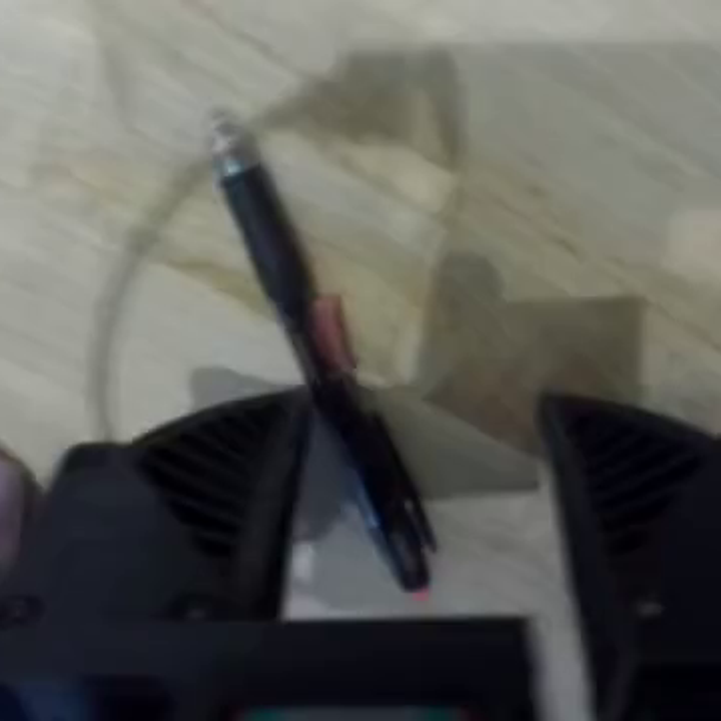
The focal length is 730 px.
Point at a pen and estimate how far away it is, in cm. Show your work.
Pixel: (389, 501)
Endpoints: (219, 113), (425, 585)
Size in the image = √((425 − 219)² + (585 − 113)²) = 515 px
Actual size ≈ 14.3 cm
Distance from the camera = focal length × actual size ÷ size in the image = 730 × 14.3 ÷ 515 = 20.3 cm
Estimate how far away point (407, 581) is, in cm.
21.4
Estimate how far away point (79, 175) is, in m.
0.19
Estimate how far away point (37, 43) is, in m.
0.18
